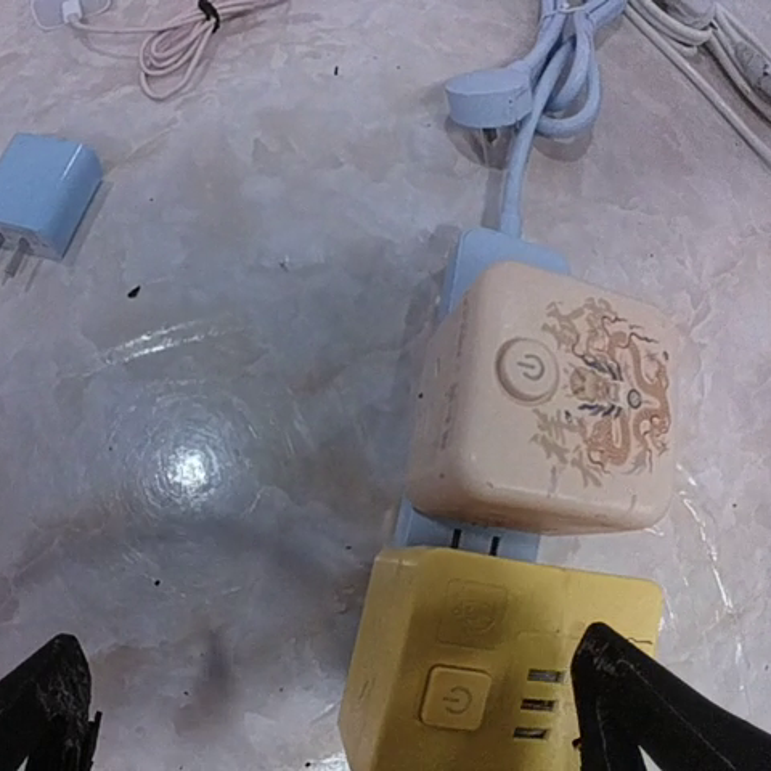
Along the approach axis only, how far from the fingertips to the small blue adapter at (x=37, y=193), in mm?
140 mm
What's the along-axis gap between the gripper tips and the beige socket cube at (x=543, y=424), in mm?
36 mm
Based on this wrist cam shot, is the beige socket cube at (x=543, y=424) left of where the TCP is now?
Nope
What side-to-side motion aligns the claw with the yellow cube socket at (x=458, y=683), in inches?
Right: 1.0 in
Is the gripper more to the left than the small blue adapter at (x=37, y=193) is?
Nope
